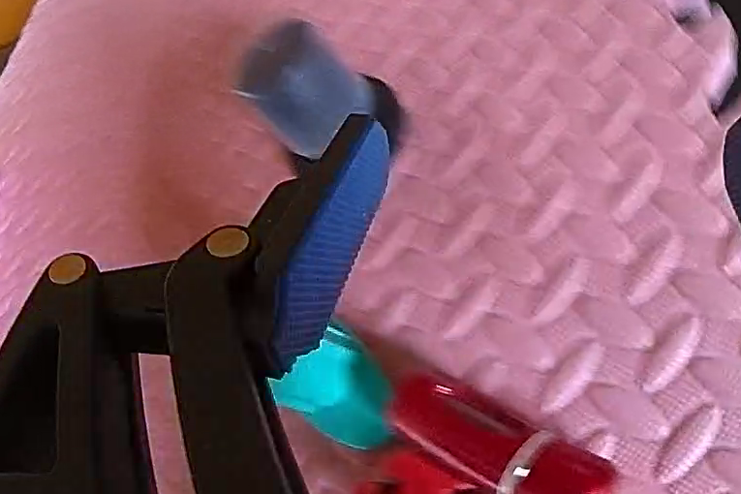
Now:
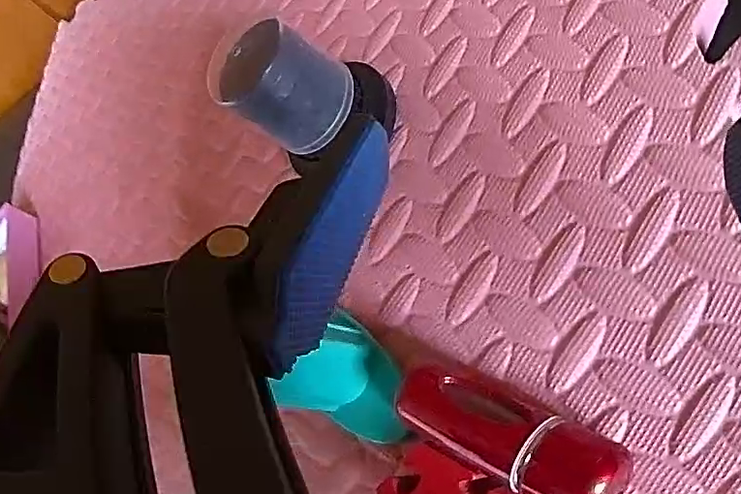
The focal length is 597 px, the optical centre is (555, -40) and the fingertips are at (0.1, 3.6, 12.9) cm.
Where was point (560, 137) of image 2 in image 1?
[570, 172]
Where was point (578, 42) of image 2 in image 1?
[595, 86]
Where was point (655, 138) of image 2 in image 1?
[662, 182]
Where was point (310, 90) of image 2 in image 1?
[324, 95]
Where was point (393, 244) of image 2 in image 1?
[393, 256]
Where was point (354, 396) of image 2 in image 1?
[335, 399]
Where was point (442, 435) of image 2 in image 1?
[429, 443]
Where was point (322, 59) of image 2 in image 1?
[341, 67]
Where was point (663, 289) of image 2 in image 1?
[659, 320]
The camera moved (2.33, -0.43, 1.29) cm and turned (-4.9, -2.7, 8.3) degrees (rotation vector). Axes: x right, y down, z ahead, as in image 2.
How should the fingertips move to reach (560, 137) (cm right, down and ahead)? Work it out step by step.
Same point in image 1: (570, 172)
Lens distortion: small
Corrected for the turn = (570, 172) rotated by (4.9, 2.7, -8.3) degrees = (624, 111)
Parallax in x = 624 − 560 = 64 px
Pixels from centre = 624 − 555 = 69 px
Depth = (focal length × move right − pixels from centre × move ahead) / parallax = (597 × 2.33 − 69 × 1.29) / 64 = (1391.01 − 89.01) / 64 = 1302 / 64 = 20.3 cm
Right of the camera ≈ 0.2 cm
Down from the camera ≈ 6.2 cm
Offset = (right, down, depth) − fingertips = (0.2, 6.2, 20.3) − (0.1, 3.6, 12.9) = (0.1, 2.6, 7.4) cm
Between the fingers? no
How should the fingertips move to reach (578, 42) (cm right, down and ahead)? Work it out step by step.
Same point in image 1: (595, 86)
Lens distortion: small
Corrected for the turn = (595, 86) rotated by (4.9, 2.7, -8.3) degrees = (637, 25)
Parallax in x = 637 − 578 = 59 px
Pixels from centre = 637 − 555 = 82 px
Depth = (focal length × move right − pixels from centre × move ahead) / parallax = (597 × 2.33 − 82 × 1.29) / 59 = (1391.01 − 105.78) / 59 = 1285.23 / 59 = 21.8 cm
Right of the camera = (x − centre x) × depth / focal length = (578 − 555) × 21.8 / 597 = 0.8 cm
Down from the camera = (y − centre y) × depth / focal length = (42 − (-40)) × 21.8 / 597 = 3.0 cm
Offset = (right, down, depth) − fingertips = (0.8, 3.0, 21.8) − (0.1, 3.6, 12.9) = (0.7, -0.6, 8.9) cm
Between the fingers? no
